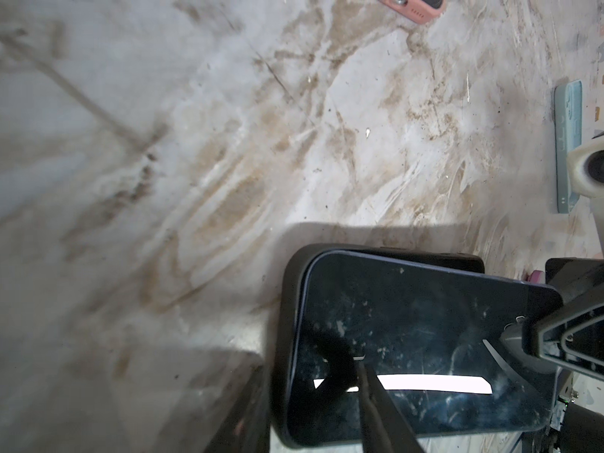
<question>Between the spot at pixel (86, 122) and the spot at pixel (126, 335), how far is it?
A) 4 inches B) 2 inches C) 8 inches D) 1 inch</question>
<answer>B</answer>
<question>Estimate depth: the spot at pixel (126, 335).
A) 6 inches B) 2 inches C) 3 inches D) 4 inches</question>
<answer>C</answer>
<question>Give an estimate of the distance between the spot at pixel (87, 210) and the spot at pixel (141, 115).
A) 5 inches B) 1 inch C) 11 inches D) 2 inches</question>
<answer>B</answer>
<question>The spot at pixel (142, 203) and the spot at pixel (117, 422): distance?
A) 2 inches B) 1 inch</question>
<answer>A</answer>
